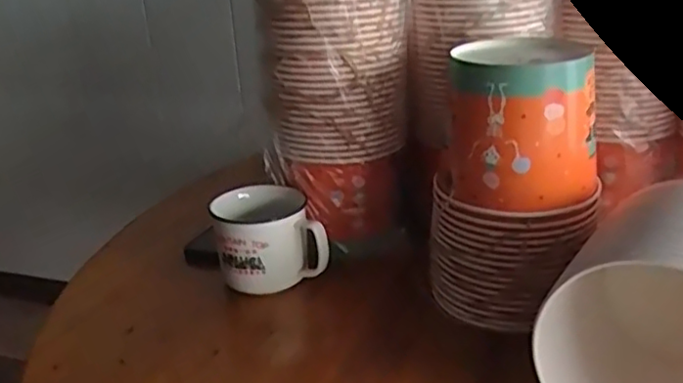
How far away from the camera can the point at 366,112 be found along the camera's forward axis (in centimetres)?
69.8

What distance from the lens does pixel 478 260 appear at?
61.3 centimetres

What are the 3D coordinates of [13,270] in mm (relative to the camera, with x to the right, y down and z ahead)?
(-1186, 285, 2339)

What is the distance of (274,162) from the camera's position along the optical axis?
75.3 cm

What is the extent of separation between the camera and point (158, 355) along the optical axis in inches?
24.38

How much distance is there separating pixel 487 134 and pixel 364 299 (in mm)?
231

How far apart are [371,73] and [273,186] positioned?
0.176m

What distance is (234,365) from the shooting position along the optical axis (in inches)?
23.96

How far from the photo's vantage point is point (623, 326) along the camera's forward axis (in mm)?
523

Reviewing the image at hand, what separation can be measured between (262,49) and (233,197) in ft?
0.573

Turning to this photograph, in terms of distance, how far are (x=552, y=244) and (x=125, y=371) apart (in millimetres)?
408

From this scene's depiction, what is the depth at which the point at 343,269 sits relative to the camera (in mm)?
752

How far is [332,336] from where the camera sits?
64.7cm

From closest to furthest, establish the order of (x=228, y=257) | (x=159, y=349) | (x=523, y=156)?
1. (x=523, y=156)
2. (x=159, y=349)
3. (x=228, y=257)

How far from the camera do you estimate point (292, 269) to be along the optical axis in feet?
2.353

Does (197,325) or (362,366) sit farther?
(197,325)

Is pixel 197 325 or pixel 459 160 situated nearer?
pixel 459 160

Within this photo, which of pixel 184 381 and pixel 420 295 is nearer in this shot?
pixel 184 381

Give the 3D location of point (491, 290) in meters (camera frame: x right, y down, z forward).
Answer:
(0.140, 0.092, 0.602)

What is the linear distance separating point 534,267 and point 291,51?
1.074 feet

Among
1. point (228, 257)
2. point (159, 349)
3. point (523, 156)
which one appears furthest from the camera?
point (228, 257)

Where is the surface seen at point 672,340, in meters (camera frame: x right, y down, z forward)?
(0.260, 0.117, 0.509)

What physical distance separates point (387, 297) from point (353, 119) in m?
0.193
